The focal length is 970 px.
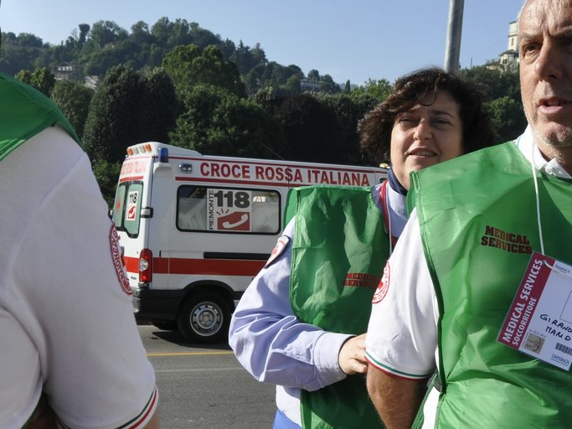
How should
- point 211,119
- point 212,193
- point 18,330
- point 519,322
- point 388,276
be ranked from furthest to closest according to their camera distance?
point 211,119, point 212,193, point 388,276, point 519,322, point 18,330

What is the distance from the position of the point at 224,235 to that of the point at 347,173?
257 cm

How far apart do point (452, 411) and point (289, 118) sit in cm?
6219

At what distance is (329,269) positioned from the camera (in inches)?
113

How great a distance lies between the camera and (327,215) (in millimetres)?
2910

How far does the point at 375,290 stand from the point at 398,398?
649 mm

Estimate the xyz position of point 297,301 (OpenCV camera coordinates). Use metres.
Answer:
(0.04, 0.26, 2.89)

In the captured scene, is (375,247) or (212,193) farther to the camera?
(212,193)

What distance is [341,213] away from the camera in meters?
2.91

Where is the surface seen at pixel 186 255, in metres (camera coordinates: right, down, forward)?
(-1.42, 0.59, 14.21)

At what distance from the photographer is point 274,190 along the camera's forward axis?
49.0 ft

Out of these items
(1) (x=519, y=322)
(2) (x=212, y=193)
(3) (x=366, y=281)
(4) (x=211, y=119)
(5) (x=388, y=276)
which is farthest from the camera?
(4) (x=211, y=119)

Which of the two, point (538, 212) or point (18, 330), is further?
point (538, 212)

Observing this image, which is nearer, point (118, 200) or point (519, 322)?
point (519, 322)

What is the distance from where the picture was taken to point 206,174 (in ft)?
47.5

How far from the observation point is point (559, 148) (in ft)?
6.60

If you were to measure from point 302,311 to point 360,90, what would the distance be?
250 feet

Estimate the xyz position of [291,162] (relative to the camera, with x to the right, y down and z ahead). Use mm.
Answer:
(87, -780, 14706)

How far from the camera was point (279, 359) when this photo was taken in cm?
272

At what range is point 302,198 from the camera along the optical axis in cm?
300

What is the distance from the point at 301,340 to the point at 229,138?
54946 mm

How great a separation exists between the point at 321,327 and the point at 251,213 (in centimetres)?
1187

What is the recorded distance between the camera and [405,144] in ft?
10.5
